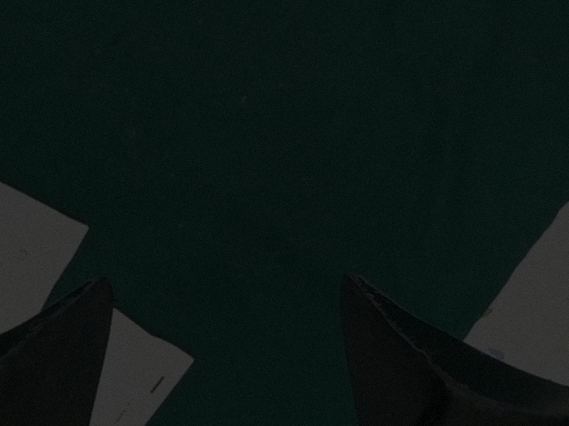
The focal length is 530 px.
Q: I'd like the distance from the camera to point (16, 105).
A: 26.2 centimetres
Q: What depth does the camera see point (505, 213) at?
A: 35.2 centimetres
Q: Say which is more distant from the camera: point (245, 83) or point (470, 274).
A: point (470, 274)
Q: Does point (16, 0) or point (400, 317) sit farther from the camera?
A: point (16, 0)
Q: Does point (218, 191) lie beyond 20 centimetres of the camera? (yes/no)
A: yes
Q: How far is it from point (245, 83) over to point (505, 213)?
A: 19.2 centimetres
